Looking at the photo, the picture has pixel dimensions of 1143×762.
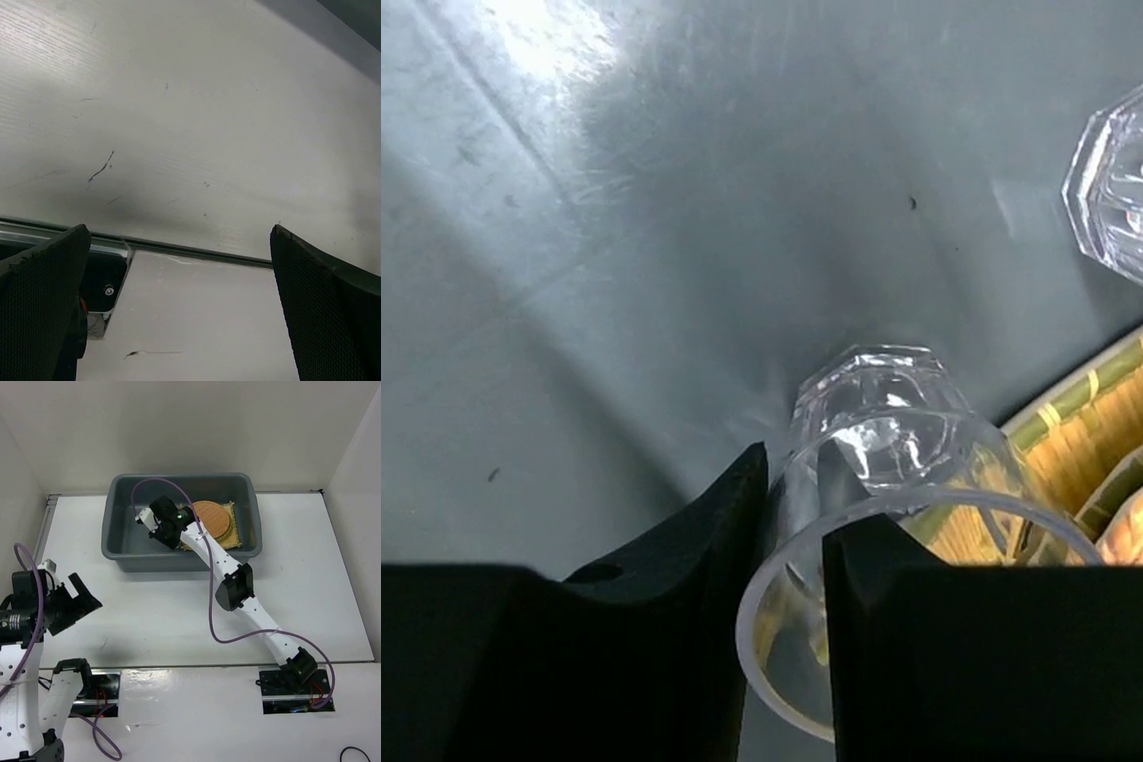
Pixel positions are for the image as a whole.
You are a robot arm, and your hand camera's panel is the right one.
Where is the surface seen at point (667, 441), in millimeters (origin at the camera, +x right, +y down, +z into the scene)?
(-24, 16, 163)

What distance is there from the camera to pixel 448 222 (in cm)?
13.7

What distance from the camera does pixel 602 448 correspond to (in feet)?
0.53

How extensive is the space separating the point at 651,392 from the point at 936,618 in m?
0.13

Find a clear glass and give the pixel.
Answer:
(886, 416)

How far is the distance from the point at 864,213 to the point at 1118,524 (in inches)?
4.00

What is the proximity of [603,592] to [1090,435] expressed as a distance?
0.14m

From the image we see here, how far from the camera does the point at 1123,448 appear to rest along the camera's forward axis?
0.17m

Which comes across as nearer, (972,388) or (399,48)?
(399,48)

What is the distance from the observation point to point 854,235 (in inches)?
5.86

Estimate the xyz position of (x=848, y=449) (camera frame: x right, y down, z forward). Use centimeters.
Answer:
(1.8, 1.5, 13.1)

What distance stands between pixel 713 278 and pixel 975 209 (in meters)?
0.07

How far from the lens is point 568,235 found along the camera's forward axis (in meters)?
0.14

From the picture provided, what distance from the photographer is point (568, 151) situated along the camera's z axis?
0.441 feet

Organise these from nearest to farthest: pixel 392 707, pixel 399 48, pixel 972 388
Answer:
pixel 392 707 < pixel 399 48 < pixel 972 388

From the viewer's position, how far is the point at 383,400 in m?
0.15

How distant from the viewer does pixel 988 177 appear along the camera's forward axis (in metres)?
0.15
